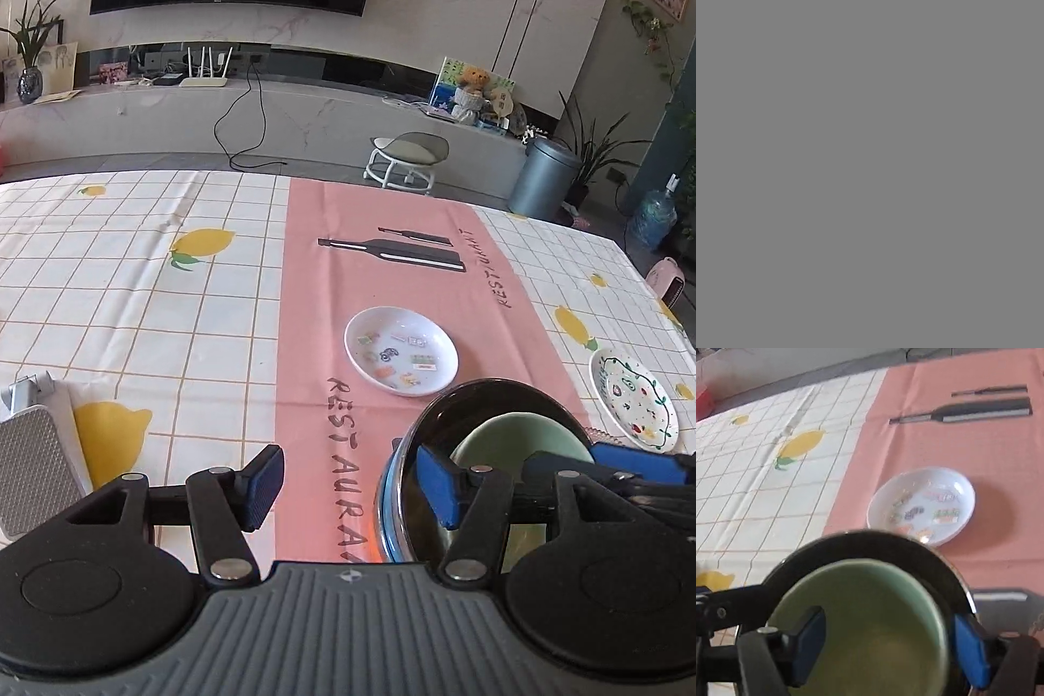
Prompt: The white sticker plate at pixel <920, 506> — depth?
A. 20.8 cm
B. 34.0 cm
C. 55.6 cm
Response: B

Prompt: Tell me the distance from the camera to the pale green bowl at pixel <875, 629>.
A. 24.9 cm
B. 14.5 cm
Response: B

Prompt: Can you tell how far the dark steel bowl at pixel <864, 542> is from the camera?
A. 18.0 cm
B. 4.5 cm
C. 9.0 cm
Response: A

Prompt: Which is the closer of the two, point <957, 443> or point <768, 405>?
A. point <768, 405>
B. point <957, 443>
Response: B

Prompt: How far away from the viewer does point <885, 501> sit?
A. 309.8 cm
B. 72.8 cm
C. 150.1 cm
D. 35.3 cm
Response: D

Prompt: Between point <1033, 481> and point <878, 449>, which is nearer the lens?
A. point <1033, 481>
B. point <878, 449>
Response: A

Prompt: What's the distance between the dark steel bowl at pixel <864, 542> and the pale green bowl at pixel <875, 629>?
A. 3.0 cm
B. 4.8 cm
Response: B

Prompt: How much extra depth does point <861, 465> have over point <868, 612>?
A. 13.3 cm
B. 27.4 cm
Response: B

